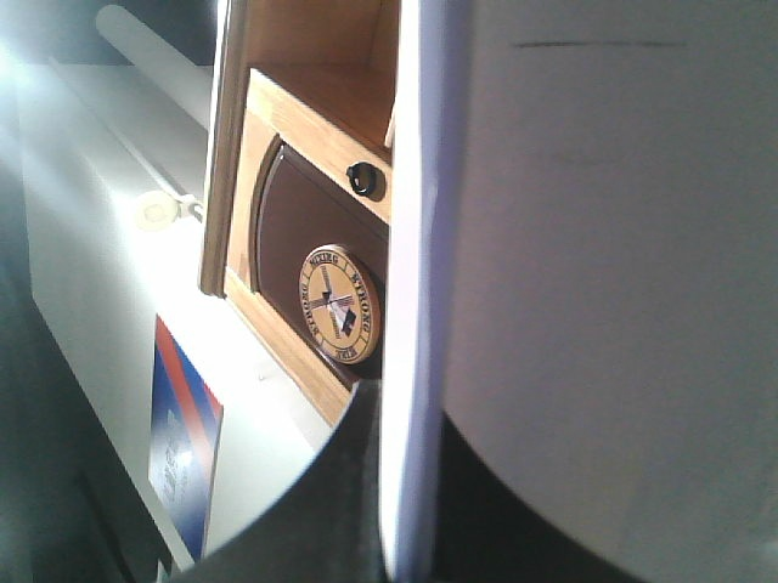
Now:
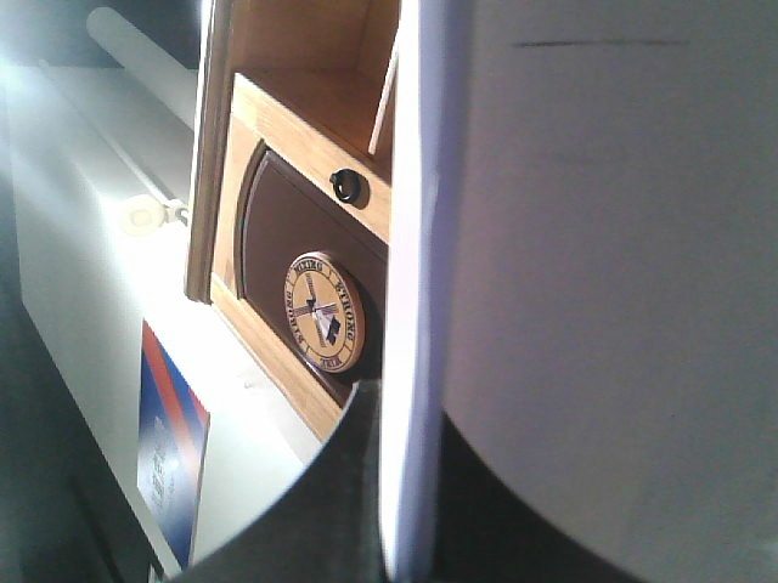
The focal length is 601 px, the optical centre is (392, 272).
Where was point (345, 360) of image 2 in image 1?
[361, 351]
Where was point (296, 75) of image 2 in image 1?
[310, 71]
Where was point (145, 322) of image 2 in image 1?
[158, 317]
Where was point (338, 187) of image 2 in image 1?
[354, 181]
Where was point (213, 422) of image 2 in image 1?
[226, 414]
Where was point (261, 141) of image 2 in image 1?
[277, 136]
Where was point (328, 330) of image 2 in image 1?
[344, 322]
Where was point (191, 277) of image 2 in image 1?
[205, 271]
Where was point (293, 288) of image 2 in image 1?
[308, 281]
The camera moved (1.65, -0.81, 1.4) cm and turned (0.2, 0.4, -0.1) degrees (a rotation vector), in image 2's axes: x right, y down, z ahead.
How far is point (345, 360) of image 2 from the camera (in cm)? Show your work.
Same point in image 1: (361, 351)
Lens distortion: small
Corrected for the turn = (361, 351) rotated by (-0.2, -0.4, 0.1) degrees = (357, 353)
Shift in x = 357 - 345 = 12 px
Pixels from centre = 357 - 392 = -35 px
Depth = (focal length · move right - pixels from centre · move ahead) / shift = (601 · 1.65 - (-35) · 1.4) / 12 = (991.65 - (-49)) / 12 = 1040.65 / 12 = 86.7 cm
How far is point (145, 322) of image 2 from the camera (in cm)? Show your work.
Same point in image 1: (158, 317)
Lens distortion: small
Corrected for the turn = (158, 317) rotated by (-0.2, -0.4, 0.1) degrees = (153, 319)
Shift in x = 153 - 145 = 8 px, too small to triangulate
Estimated depth ≈ 165.3 cm
